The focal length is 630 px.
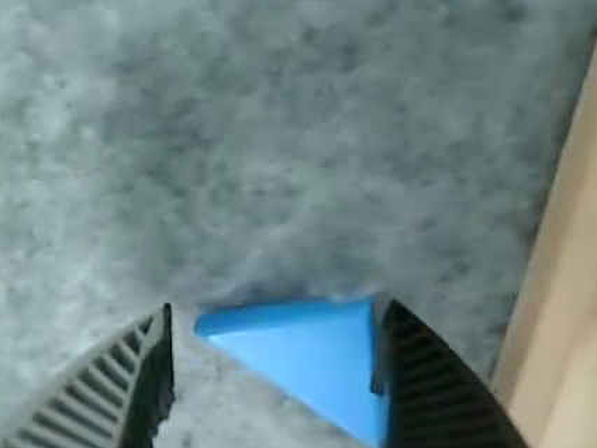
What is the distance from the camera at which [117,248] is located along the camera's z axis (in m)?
0.118

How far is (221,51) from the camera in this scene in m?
0.110

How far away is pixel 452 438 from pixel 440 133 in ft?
0.179

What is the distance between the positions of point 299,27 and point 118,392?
68 millimetres

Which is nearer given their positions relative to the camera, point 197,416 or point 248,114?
point 248,114

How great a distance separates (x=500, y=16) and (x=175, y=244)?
7.0 centimetres

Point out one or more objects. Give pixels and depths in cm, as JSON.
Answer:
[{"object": "square wooden tray", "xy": [577, 221], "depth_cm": 11.7}]

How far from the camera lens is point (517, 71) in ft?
0.383

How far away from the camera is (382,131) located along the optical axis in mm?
118

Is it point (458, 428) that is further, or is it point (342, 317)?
point (342, 317)

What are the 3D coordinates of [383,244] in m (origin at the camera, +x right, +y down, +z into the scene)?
(0.016, 0.004, 0.125)

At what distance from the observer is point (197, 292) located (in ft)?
0.406

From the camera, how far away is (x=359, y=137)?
11.7cm

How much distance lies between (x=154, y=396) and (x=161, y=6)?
0.218ft

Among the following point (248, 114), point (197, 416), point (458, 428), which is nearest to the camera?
point (458, 428)

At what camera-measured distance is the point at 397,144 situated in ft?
0.389

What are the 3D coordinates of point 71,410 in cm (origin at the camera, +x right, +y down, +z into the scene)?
(-3.4, 2.8, 9.2)

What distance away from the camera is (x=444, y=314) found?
0.131 metres
